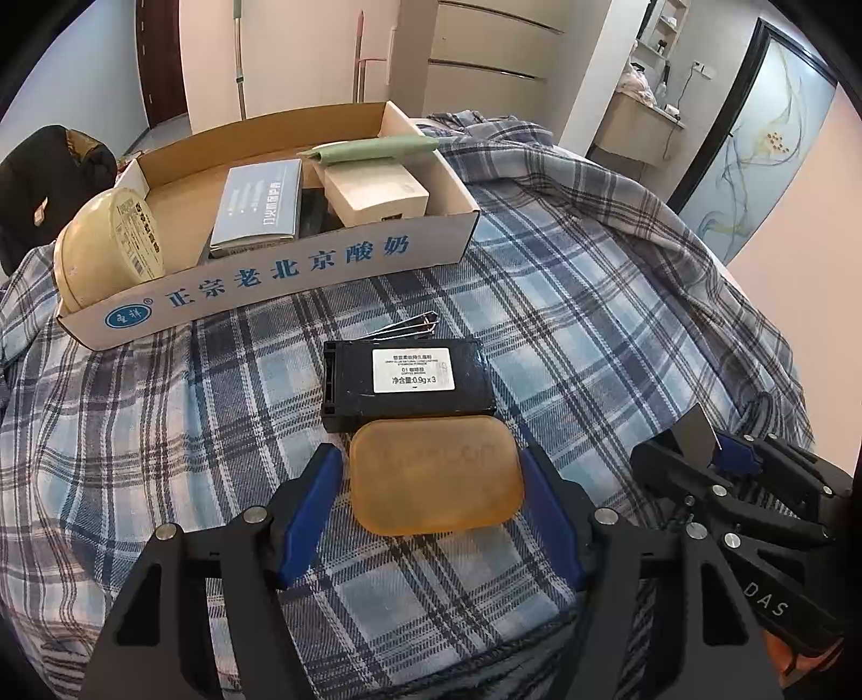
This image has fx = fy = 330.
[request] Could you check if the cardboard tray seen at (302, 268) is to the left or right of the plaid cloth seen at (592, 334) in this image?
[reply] left
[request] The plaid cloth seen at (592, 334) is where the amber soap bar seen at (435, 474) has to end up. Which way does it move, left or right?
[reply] right
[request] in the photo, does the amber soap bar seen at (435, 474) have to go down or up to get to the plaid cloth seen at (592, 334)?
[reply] up
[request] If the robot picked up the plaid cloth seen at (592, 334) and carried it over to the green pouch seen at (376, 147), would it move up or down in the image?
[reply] up
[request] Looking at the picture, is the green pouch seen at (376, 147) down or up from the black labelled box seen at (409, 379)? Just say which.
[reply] up
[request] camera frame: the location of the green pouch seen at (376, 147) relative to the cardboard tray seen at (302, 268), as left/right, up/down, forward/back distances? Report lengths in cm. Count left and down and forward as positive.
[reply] -3.1, -7.3, 0.8
